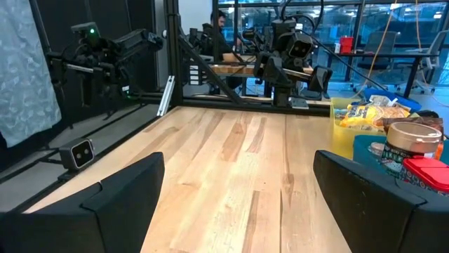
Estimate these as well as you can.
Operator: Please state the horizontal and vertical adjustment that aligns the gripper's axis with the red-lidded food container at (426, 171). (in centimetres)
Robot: You'd move 23.7 cm right and 9.4 cm down.
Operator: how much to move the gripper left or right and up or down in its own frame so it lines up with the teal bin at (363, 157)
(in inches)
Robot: Move 8.6 in right and 4.8 in down.
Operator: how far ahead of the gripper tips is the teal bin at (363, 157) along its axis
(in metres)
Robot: About 0.234 m, forward only.
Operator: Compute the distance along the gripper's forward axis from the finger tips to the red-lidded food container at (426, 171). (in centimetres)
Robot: Roughly 14.3 cm.
